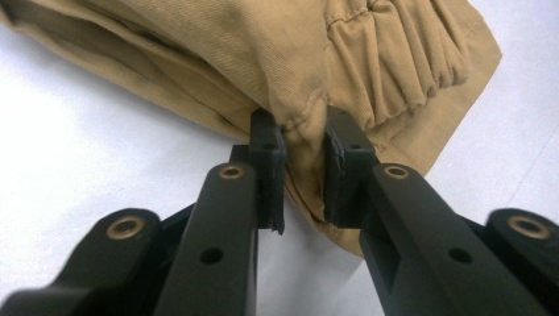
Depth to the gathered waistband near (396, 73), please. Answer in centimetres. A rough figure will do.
9 cm
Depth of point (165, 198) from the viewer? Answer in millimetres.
98 mm
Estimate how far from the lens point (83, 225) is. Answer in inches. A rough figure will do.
4 in
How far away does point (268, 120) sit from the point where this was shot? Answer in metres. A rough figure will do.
0.08 m
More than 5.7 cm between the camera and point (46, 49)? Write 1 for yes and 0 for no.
1
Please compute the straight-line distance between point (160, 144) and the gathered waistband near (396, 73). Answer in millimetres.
82 mm
